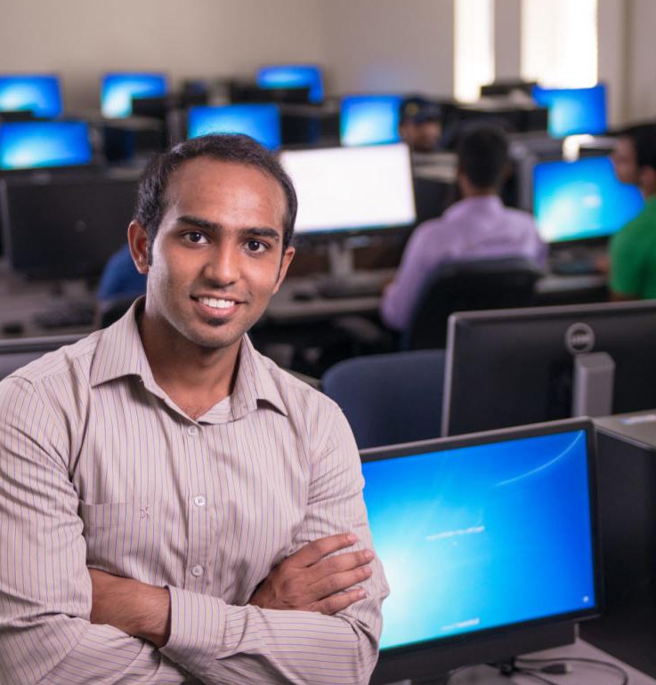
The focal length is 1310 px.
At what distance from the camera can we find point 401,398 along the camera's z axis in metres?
2.92

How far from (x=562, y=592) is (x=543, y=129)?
5.46m

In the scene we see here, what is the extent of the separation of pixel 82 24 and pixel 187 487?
10.4m

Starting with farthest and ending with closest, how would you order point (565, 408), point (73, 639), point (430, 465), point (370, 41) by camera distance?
point (370, 41), point (565, 408), point (430, 465), point (73, 639)

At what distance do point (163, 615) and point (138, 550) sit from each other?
3.7 inches

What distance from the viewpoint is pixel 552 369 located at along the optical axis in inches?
98.1

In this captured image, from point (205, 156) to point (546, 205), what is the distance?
4085 mm

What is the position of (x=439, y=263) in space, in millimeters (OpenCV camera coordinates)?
(379, -268, 4471)

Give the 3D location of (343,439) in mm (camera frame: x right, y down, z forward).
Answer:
(19, 124, 1676)

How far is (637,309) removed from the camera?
2588 mm

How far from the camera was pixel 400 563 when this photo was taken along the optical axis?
6.45ft

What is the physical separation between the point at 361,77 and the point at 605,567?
385 inches

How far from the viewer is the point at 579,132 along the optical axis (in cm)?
792

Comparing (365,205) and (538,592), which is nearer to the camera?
(538,592)

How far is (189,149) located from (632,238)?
9.34 ft

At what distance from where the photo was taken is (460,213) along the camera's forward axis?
4.58m

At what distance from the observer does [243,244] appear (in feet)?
5.13

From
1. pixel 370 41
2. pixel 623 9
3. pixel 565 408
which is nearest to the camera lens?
pixel 565 408

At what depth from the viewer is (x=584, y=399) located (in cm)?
245

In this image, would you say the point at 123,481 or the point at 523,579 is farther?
the point at 523,579

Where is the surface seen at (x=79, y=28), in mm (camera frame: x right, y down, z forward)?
(-2138, -2700, 11340)

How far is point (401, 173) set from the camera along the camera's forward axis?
538cm

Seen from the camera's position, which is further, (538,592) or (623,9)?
(623,9)
